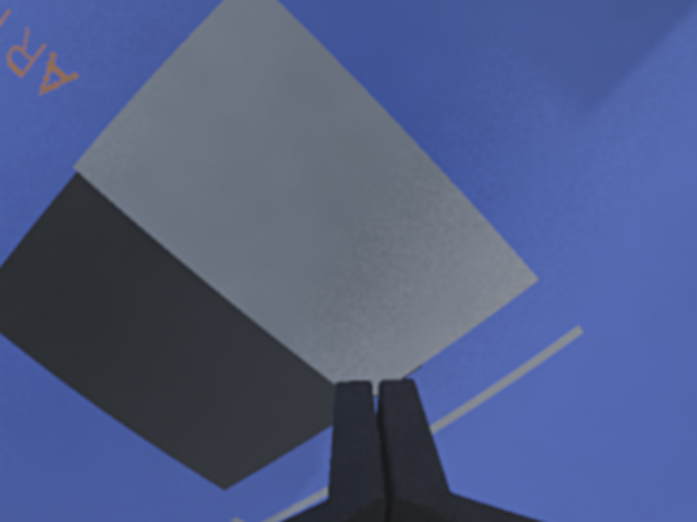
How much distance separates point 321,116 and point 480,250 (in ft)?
0.128

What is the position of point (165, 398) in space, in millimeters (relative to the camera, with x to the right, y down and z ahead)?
(-40, 31, 130)

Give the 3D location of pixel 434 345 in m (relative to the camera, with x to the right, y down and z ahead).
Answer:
(0.018, 0.017, 0.124)

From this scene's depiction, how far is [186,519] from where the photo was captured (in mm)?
154

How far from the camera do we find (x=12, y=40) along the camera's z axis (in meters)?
0.088

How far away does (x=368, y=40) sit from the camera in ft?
0.301

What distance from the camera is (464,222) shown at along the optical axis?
10.9 cm

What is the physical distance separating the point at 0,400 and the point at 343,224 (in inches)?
3.77

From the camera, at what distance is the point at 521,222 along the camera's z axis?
110mm

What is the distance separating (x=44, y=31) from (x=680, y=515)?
0.705 ft

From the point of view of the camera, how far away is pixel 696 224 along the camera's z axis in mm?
112

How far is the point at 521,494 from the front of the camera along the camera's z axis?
15.3 centimetres

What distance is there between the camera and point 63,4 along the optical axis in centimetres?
8.6

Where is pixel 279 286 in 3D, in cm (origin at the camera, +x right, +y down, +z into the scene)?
(-1.3, 0.5, 11.5)

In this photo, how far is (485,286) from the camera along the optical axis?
117 mm
